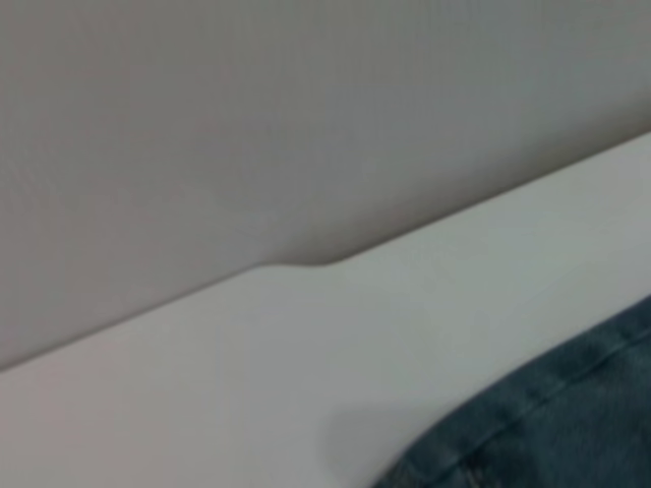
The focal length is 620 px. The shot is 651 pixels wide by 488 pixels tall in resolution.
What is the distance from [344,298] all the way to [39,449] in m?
0.205

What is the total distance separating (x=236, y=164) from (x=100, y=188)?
0.076 meters

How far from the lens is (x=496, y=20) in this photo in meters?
0.355

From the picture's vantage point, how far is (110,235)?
366 mm

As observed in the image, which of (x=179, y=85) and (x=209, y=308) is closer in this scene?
(x=179, y=85)

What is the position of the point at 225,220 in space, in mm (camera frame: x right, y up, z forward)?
(-59, 17, 392)

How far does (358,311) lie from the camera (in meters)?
0.394

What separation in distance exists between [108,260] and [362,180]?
17.0 cm

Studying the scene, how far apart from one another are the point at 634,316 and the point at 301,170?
8.21 inches

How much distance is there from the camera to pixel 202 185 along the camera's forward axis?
36.4 centimetres

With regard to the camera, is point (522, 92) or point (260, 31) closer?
point (260, 31)

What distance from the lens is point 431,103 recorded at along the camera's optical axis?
0.385 metres

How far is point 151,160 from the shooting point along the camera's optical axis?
338 millimetres

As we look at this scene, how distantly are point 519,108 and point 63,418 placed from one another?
1.161 feet

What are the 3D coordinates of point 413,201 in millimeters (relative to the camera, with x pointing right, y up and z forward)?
(69, 33, 451)

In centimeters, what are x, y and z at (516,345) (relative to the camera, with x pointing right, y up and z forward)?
(11.4, -5.7, 35.9)

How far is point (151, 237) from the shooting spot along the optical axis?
1.244 feet

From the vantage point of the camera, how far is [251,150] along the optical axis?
359 millimetres

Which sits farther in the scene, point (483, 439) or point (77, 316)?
point (77, 316)

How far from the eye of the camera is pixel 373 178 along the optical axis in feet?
1.367

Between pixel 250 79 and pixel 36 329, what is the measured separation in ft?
0.712
